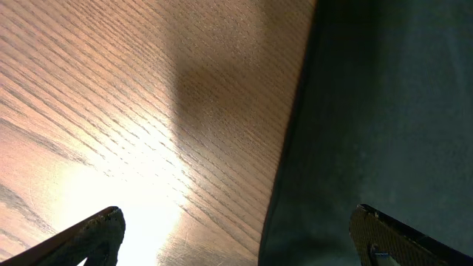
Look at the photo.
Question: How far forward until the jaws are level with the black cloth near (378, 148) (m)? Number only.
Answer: 0.102

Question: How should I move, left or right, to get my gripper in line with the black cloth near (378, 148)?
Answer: right

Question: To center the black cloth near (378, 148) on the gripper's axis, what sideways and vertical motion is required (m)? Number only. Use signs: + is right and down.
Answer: 0.118, 0.027

